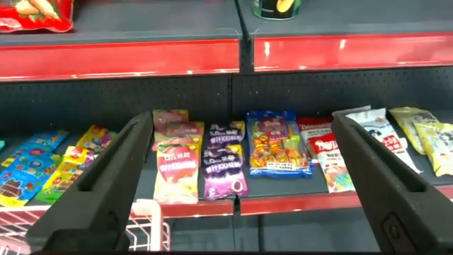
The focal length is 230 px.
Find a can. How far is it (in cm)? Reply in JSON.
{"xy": [280, 10], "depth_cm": 30.6}
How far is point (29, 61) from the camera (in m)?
0.27
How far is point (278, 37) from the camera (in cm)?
26.7
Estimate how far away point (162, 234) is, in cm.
32.2
